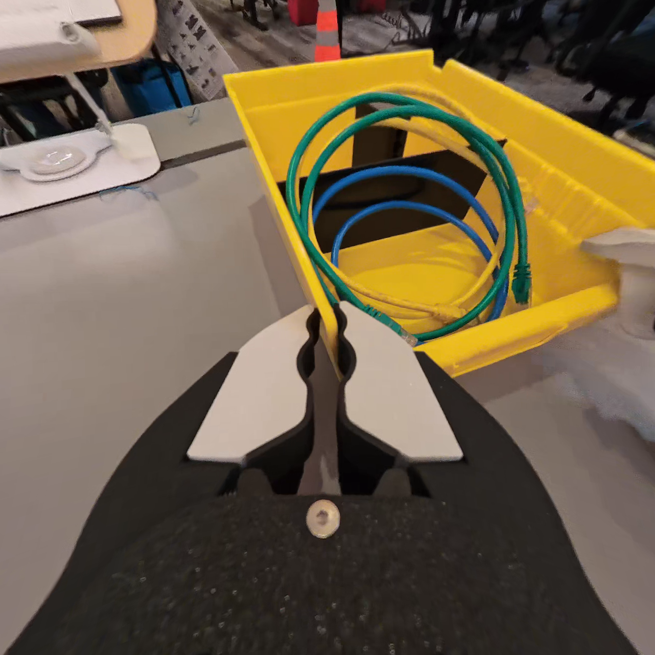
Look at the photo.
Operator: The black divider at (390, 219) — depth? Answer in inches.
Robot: 9.8 in
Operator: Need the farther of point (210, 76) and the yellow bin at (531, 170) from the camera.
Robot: point (210, 76)
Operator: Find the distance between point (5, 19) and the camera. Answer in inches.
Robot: 8.5 in
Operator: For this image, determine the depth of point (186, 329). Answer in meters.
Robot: 0.226 m
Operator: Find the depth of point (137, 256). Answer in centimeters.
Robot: 27.3 cm
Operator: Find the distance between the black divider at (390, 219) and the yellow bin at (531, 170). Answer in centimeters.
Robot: 10.9 cm
